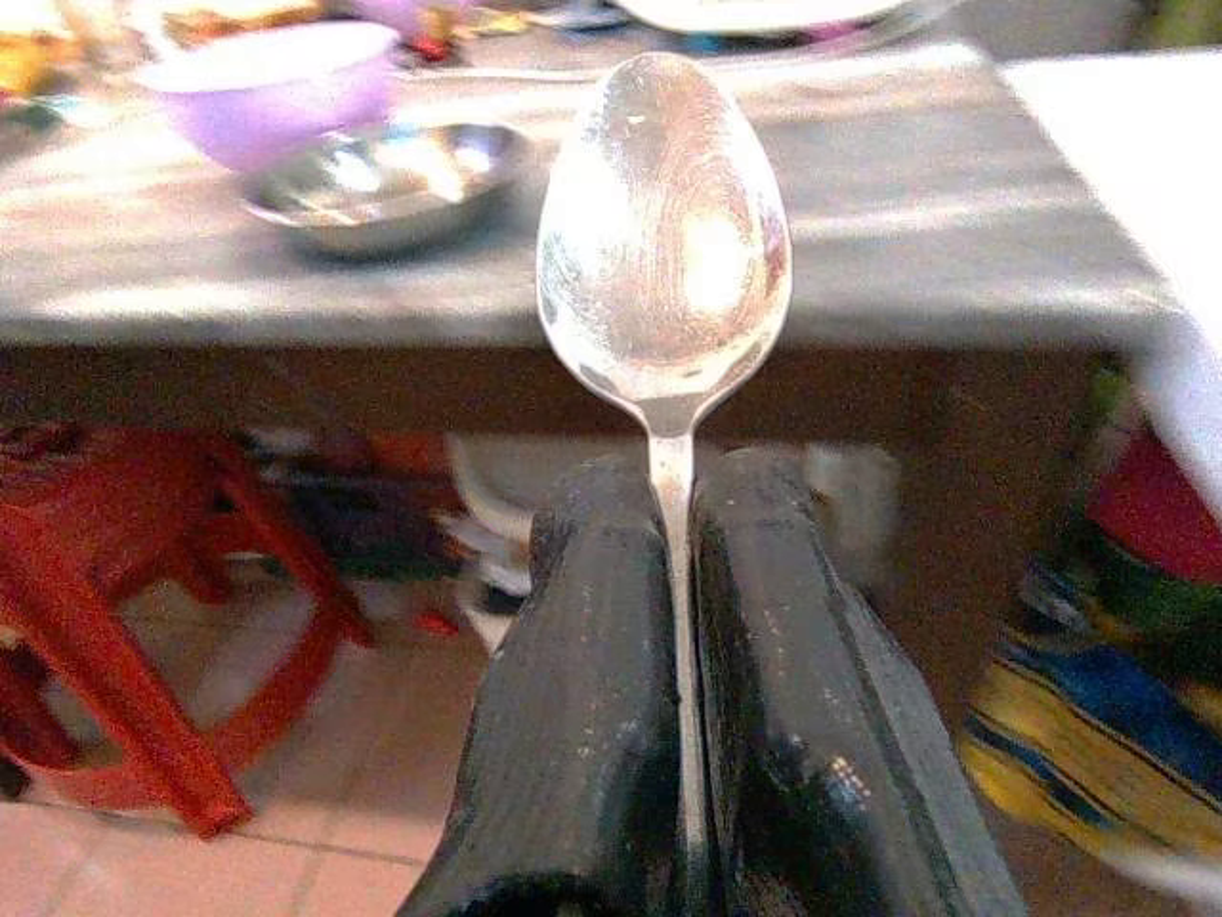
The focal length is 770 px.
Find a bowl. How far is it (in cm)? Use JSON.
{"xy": [384, 190], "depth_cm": 42.3}
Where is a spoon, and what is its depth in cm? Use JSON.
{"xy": [663, 234], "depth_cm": 11.5}
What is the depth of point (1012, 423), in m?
0.311
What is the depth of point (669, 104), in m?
0.119
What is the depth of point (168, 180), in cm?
51.7
